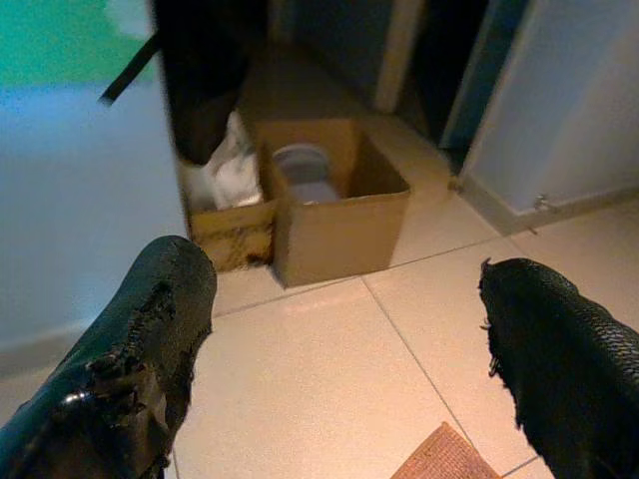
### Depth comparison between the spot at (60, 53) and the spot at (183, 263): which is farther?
The spot at (60, 53)

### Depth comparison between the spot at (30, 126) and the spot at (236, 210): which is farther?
The spot at (236, 210)

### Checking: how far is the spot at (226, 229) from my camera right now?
96.4cm

